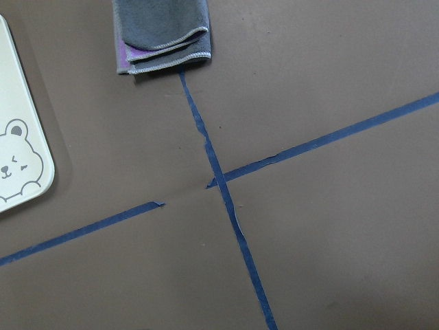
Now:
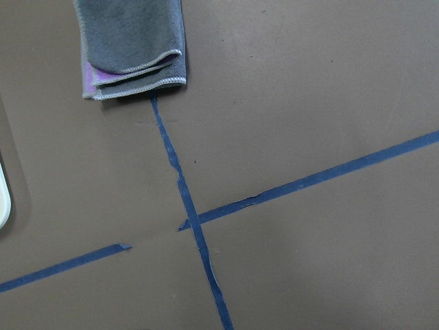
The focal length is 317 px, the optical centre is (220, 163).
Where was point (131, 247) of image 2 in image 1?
[164, 204]
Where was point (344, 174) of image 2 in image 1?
[352, 135]
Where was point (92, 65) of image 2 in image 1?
[126, 43]
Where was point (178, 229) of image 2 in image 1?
[206, 187]
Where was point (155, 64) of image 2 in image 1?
[183, 41]
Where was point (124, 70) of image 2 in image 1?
[155, 47]
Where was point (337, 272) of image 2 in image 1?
[347, 219]
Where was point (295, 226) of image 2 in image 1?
[310, 181]
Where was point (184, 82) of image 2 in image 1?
[209, 56]
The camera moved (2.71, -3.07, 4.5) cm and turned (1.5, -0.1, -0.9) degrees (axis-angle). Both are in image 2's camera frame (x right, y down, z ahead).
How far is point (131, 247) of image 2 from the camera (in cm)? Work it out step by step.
Same point in image 1: (164, 204)
Lens distortion: small
With the camera's turn undone = (164, 204) rotated by (-1.5, 0.1, 0.9) degrees = (164, 212)
Parallax in y = 212 − 247 = -35 px
Pixels from centre = 212 − 163 = 49 px
Depth = (focal length × move down − pixels from centre × move ahead) ÷ parallax = (317 × (-3.07) − 49 × 4.5) ÷ (-35) = (-973.19 − 220.5) ÷ (-35) = -1193.69 ÷ (-35) = 34.1 cm
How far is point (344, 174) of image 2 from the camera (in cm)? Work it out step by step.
Same point in image 1: (352, 135)
Lens distortion: small
With the camera's turn undone = (352, 135) rotated by (-1.5, 0.1, 0.9) degrees = (353, 145)
Parallax in y = 145 − 174 = -29 px
Pixels from centre = 145 − 163 = -18 px
Depth = (focal length × move down − pixels from centre × move ahead) ÷ parallax = (317 × (-3.07) − (-18) × 4.5) ÷ (-29) = (-973.19 − (-81)) ÷ (-29) = -892.19 ÷ (-29) = 30.8 cm
